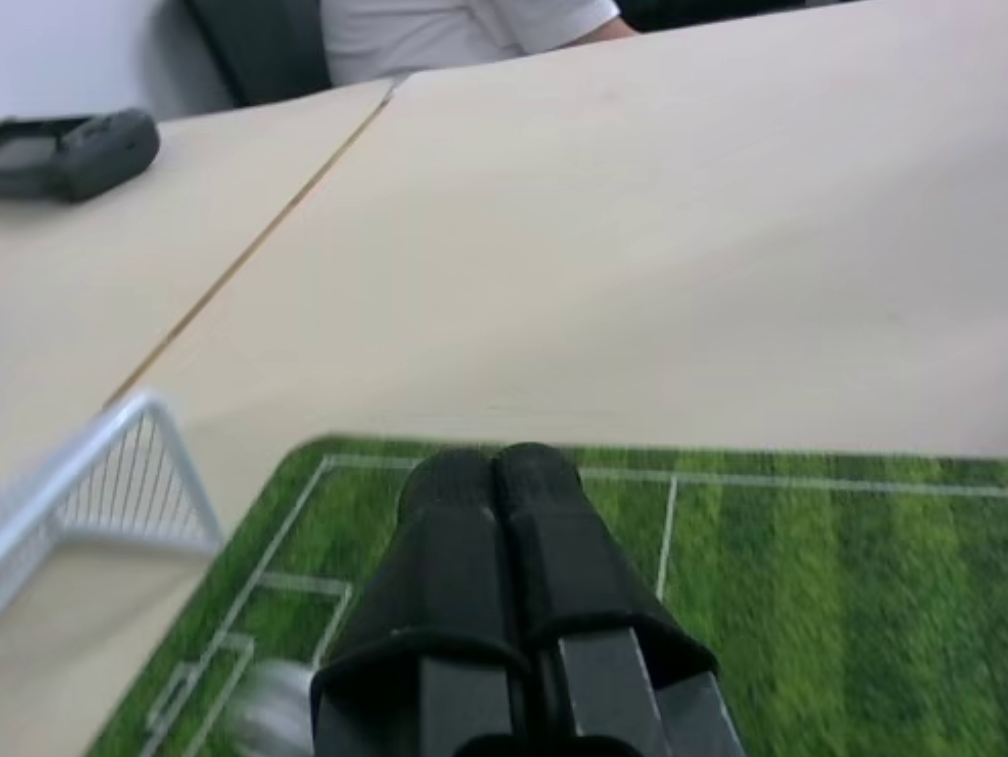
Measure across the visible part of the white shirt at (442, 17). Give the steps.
True span ≈ 35.5 cm
Edge pixels: (322, 17), (614, 17)
Span in the image = 614 - 322 = 292 px
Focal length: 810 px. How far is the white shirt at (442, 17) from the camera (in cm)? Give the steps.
Distance from the camera = focal length · true span / span in the image = 810 · 35.5 / 292 = 98.5 cm
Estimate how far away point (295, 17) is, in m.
0.975
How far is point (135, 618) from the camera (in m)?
0.241
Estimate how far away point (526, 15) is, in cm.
90.7
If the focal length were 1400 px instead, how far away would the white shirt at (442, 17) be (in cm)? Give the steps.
Distance from the camera = focal length · true span / span in the image = 1400 · 35.5 / 292 = 170.2 cm
